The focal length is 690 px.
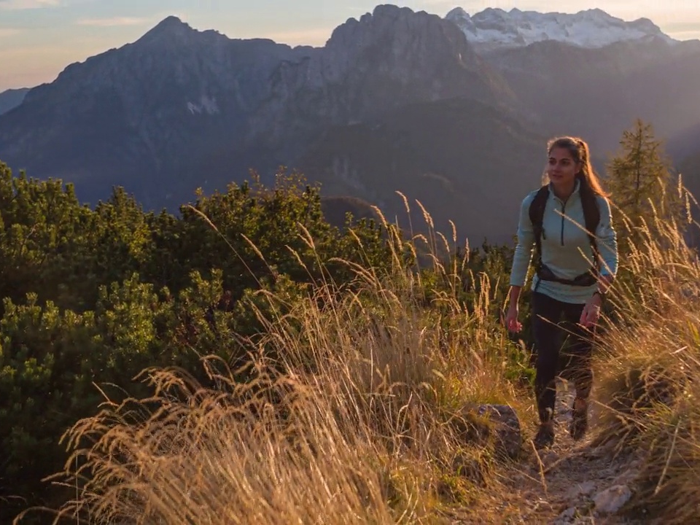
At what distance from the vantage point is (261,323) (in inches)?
241

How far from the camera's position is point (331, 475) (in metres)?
2.99

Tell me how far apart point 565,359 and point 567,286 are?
3.91 metres

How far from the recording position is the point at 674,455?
307cm

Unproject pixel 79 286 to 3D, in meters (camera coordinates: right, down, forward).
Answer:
(-3.50, 0.31, 8.96)

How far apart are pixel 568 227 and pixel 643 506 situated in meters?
1.78

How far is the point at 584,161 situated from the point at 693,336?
1305 millimetres

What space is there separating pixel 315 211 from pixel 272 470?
923cm

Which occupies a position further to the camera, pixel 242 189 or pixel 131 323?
pixel 242 189

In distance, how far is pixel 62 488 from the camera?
18.6ft

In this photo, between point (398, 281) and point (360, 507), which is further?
point (398, 281)

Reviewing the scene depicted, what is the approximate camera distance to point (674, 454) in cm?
307

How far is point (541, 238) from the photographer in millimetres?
4447

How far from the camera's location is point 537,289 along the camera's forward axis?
4529 millimetres

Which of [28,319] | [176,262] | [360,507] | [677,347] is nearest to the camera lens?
[360,507]

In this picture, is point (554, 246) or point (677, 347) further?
point (554, 246)

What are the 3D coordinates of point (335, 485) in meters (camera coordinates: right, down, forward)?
(-0.06, 0.91, 2.79)

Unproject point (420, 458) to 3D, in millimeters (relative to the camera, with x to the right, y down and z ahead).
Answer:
(364, 1013, 3555)

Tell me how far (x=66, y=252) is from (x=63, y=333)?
3531 mm

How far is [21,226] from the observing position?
29.9 feet

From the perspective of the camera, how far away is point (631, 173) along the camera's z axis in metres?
25.6

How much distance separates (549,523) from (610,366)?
168cm

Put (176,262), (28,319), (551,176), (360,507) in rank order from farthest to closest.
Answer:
(176,262)
(28,319)
(551,176)
(360,507)
